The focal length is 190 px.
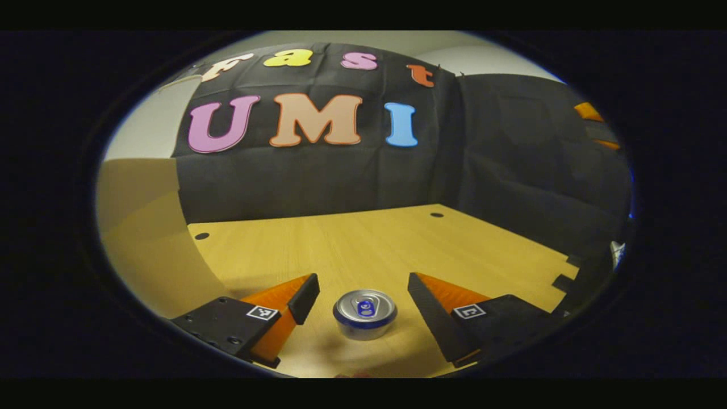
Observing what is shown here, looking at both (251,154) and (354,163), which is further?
(354,163)

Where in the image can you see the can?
(364, 313)

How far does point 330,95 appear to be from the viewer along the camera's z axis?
60.3 centimetres

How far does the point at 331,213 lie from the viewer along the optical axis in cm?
76.1

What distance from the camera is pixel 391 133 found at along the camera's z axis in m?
0.719

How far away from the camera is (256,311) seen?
63 millimetres

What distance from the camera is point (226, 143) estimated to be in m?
0.508

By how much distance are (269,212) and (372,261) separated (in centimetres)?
48.5

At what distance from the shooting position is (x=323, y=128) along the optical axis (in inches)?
25.01

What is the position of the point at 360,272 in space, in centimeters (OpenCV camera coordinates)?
(-0.6, 16.7, 37.1)

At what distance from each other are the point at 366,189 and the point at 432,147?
38.8 cm

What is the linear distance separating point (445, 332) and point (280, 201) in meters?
0.709

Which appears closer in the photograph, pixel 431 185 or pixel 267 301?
pixel 267 301

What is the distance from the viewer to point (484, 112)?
0.607m

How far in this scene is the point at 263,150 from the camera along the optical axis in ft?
1.894

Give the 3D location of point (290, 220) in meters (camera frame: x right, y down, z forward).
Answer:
(-0.283, 0.062, 0.651)

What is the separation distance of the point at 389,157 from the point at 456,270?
579mm

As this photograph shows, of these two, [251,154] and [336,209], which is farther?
[336,209]
